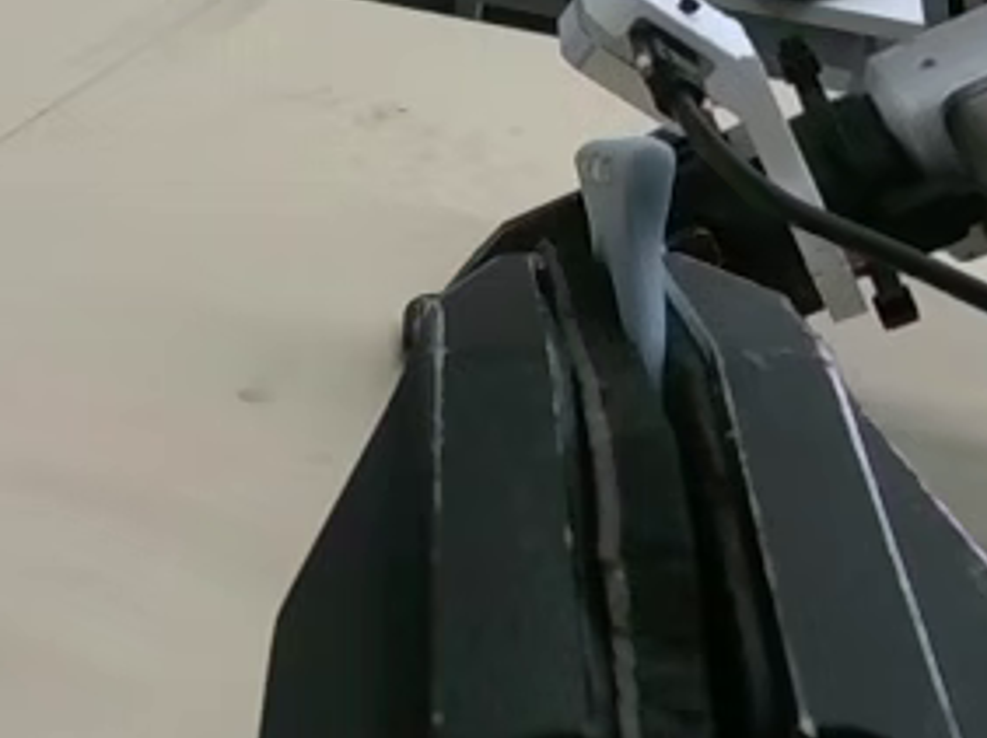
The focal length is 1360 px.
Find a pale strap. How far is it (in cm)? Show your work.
Pixel: (624, 239)
Edges: (624, 138), (624, 334)
Apparent size = 334 - 138 = 196 px
Actual size ≈ 1.1 cm
Distance = focal length * actual size / apparent size = 1360 * 1.1 / 196 = 7.6 cm
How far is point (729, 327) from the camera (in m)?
0.077
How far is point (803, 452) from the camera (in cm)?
6.8
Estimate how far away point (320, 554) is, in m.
0.071
